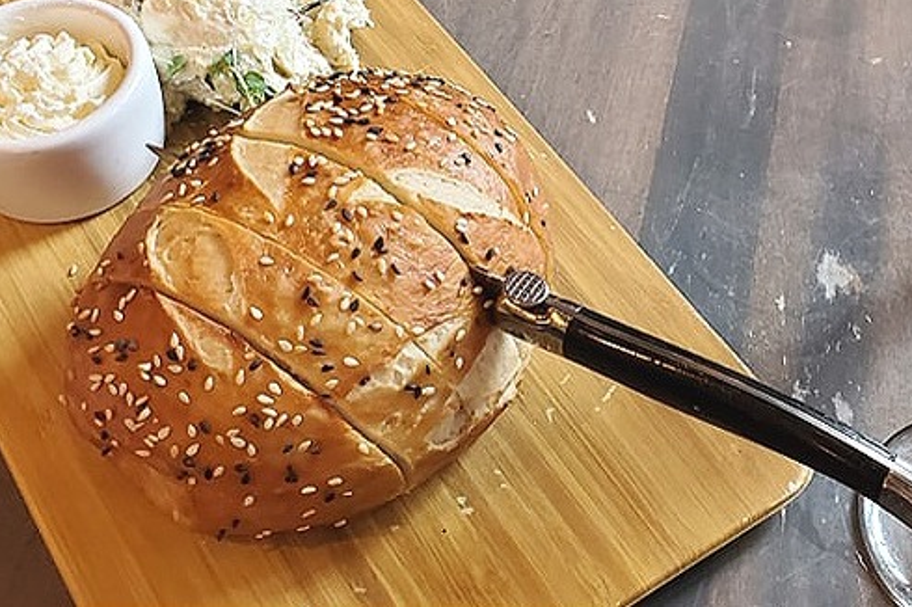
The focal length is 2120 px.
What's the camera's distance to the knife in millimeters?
roughly 481 mm

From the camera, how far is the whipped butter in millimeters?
roughly 574 mm

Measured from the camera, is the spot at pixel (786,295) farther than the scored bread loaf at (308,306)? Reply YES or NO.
YES

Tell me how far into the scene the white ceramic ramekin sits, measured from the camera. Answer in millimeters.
roughly 567 mm

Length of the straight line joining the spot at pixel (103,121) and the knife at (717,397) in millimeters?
roughly 195 mm

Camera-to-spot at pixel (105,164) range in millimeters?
roughly 580 mm

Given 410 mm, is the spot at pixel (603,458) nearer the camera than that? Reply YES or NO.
NO

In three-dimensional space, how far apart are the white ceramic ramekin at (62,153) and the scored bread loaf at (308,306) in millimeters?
roughly 111 mm

